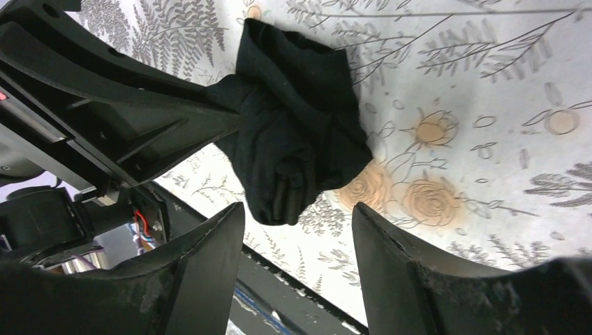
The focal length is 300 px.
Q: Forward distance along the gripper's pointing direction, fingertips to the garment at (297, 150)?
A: 2.8 cm
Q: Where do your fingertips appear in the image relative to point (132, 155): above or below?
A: below
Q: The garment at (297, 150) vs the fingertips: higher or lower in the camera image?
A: higher
